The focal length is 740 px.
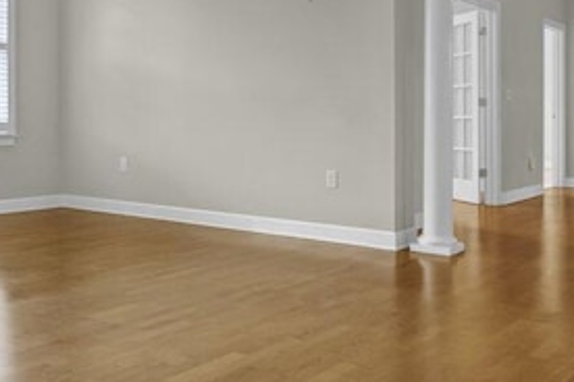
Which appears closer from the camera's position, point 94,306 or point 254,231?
point 94,306

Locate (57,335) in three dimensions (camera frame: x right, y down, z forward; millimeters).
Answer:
(-936, 586, 3006)

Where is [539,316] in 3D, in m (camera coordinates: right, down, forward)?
(1.11, 0.55, 3.58)

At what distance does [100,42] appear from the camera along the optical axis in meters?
6.68

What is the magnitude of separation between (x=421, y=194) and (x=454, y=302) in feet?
5.95

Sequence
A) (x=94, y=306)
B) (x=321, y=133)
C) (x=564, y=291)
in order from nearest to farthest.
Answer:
(x=94, y=306), (x=564, y=291), (x=321, y=133)

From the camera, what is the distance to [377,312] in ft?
11.7

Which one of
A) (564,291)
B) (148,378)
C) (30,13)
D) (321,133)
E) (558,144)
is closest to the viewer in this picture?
(148,378)

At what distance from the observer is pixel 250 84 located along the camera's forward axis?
228 inches

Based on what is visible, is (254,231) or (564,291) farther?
(254,231)

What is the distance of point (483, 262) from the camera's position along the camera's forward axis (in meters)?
4.83

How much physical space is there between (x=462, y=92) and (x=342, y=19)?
2914mm

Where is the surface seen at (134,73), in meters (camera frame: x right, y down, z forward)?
(-1.37, -1.05, 6.48)

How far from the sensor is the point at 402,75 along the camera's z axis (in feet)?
17.0

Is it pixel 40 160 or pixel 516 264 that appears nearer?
pixel 516 264

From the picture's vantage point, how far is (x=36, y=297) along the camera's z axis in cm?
359

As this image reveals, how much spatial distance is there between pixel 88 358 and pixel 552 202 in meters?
6.37

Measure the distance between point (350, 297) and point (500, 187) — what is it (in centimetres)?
431

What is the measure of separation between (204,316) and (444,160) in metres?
2.34

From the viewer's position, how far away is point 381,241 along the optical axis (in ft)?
17.1

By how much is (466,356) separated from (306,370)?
0.65m

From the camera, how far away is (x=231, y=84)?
5.89 metres

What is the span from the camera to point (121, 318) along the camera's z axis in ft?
10.8
